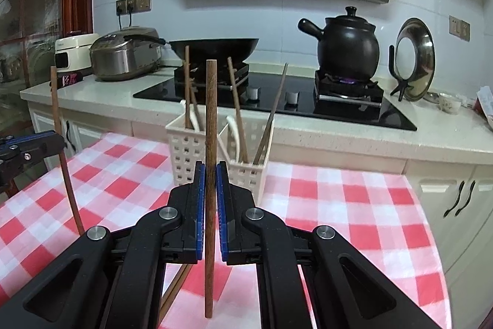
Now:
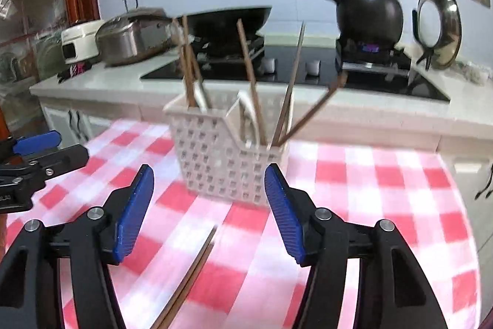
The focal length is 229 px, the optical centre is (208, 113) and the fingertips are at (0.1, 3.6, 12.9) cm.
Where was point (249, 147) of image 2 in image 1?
[233, 164]
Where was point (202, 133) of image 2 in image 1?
[196, 151]
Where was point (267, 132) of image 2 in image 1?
[249, 151]
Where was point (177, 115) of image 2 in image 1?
[176, 133]
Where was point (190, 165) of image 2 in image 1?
[182, 178]
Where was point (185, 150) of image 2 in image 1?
[180, 165]
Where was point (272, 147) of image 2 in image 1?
[253, 165]
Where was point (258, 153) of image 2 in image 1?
[241, 169]
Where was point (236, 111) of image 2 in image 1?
[225, 133]
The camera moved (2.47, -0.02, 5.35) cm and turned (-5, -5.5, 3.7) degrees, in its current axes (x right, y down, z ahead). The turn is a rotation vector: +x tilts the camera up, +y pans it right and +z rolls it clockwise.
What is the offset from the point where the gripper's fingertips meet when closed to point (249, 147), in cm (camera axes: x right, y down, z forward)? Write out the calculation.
In image 1: (233, 164)
Lens distortion: small
With the camera's turn undone = (233, 164) rotated by (5, 5.5, -3.7) degrees = (258, 142)
Disparity in x = 258 − 249 = 9 px, too small to triangulate
Depth by eye ≈ 25.0 cm
Right of the camera = (x − centre x) × depth / focal length = (249 − 208) × 25.0 / 229 = 4.5 cm
Down from the camera = (y − centre y) × depth / focal length = (147 − 113) × 25.0 / 229 = 3.7 cm
From the fingertips = (right, down, depth) − fingertips = (4.5, 3.7, 25.0) − (0.1, 3.6, 12.9) = (4.4, 0.1, 12.1) cm
Would the fingertips close on that exact spot? no
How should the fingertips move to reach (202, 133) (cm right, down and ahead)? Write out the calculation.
In image 1: (196, 151)
Lens distortion: small
With the camera's turn undone = (196, 151) rotated by (5, 5.5, -3.7) degrees = (220, 131)
Disparity in x = 220 − 202 = 18 px
Pixels from centre = 220 − 208 = 12 px
Depth = (focal length × move right − pixels from centre × move ahead) / disparity = (229 × 2.47 − 12 × 5.35) / 18 = (565.63 − 64.2) / 18 = 501.43 / 18 = 27.9 cm
Right of the camera = (x − centre x) × depth / focal length = (202 − 208) × 27.9 / 229 = -0.7 cm
Down from the camera = (y − centre y) × depth / focal length = (133 − 113) × 27.9 / 229 = 2.4 cm
From the fingertips = (right, down, depth) − fingertips = (-0.7, 2.4, 27.9) − (0.1, 3.6, 12.9) = (-0.8, -1.2, 15.0) cm
Would the fingertips close on that exact spot? no
